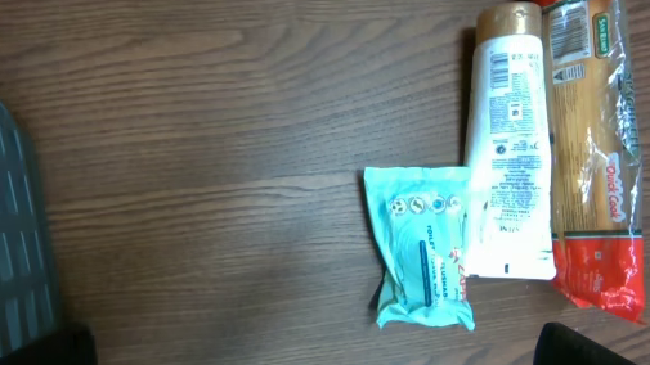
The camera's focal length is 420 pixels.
[request] Would the hand remain short of the teal packet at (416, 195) following a 10 cm forward move along its axis?
[reply] Yes.
[request] Could you tell me how far to the left or right the teal packet is from the fingers? Use a full sentence.
[reply] To be in line with the teal packet, the fingertips should slide 8.3 cm right.
